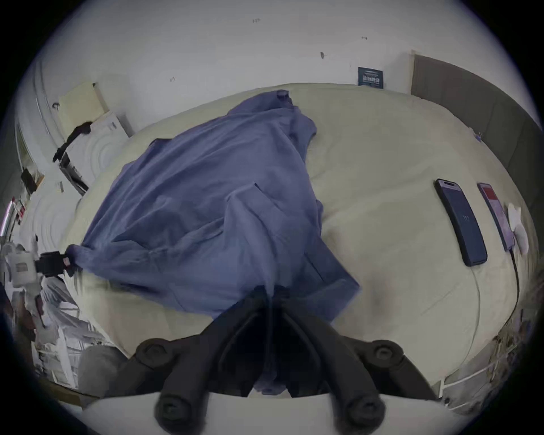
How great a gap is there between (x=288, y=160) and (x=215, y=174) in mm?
112

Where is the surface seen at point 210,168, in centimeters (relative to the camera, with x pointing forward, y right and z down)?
(24.1, -9.9, -8.1)

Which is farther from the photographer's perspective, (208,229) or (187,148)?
(187,148)

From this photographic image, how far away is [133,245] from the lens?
162mm

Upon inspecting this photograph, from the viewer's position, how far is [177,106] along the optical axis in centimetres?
85.0

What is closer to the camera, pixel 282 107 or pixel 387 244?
pixel 387 244

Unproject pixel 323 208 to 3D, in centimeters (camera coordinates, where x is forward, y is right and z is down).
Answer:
(17.5, 5.7, -1.0)

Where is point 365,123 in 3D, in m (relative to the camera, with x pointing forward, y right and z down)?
(0.283, 0.211, -0.214)

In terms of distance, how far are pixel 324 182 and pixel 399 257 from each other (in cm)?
12.8

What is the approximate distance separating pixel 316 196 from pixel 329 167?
6.1 centimetres

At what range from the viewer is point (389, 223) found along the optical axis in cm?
15.1

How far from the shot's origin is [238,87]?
77.4cm

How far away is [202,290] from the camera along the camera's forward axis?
0.439 feet

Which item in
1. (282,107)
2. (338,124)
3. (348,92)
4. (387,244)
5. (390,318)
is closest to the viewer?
(390,318)

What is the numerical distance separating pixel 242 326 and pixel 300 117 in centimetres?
34.2

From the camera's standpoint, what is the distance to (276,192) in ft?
0.60

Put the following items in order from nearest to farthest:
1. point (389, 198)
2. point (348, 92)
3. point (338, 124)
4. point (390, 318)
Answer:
point (390, 318) < point (389, 198) < point (338, 124) < point (348, 92)

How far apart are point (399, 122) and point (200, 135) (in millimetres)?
502

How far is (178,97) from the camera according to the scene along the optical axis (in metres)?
0.80

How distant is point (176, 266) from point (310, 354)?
0.505 feet

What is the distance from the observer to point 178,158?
293mm

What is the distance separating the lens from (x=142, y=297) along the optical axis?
13.8cm

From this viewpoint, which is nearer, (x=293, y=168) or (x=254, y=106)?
(x=293, y=168)
